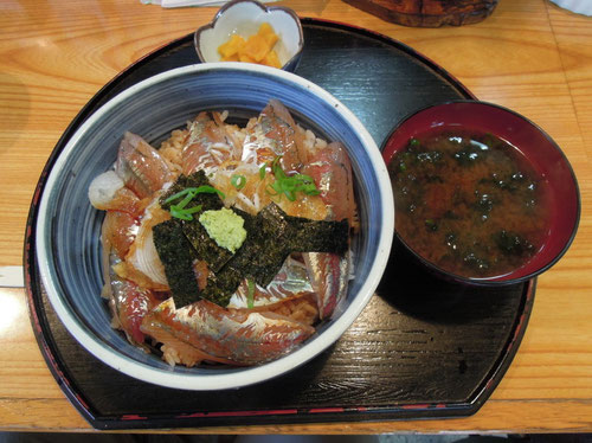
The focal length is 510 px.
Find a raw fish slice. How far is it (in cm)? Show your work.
Position in the image: (340, 209)
Endpoints: (328, 316), (334, 143)
Size in pixels = sqrt((334 - 328)**2 + (316 - 143)**2) = 173 px
Physical size ~ 9.3 cm
Distance = focal length * physical size / size in pixels = 510 * 9.3 / 173 = 27.4 cm
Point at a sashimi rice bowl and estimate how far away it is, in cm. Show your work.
Position in the image: (214, 226)
Endpoints: (44, 283), (385, 169)
Size in pixels = sqrt((385 - 44)**2 + (283 - 169)**2) = 360 px
Physical size ~ 18.8 cm
Distance = focal length * physical size / size in pixels = 510 * 18.8 / 360 = 26.6 cm
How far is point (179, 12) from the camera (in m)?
0.41
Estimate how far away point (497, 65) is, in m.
0.38
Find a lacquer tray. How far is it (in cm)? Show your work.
Position in the image: (384, 342)
Endpoints: (82, 413), (473, 97)
Size in pixels = sqrt((473 - 82)**2 + (413 - 97)**2) = 503 px
Physical size ~ 28.6 cm
Distance = focal length * physical size / size in pixels = 510 * 28.6 / 503 = 29.0 cm
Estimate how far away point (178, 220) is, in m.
0.26
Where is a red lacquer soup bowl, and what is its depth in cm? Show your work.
Position in the image: (480, 193)
Endpoints: (394, 129), (562, 252)
Size in pixels = sqrt((562 - 394)**2 + (252 - 129)**2) = 208 px
Physical size ~ 12.8 cm
Distance = focal length * physical size / size in pixels = 510 * 12.8 / 208 = 31.4 cm
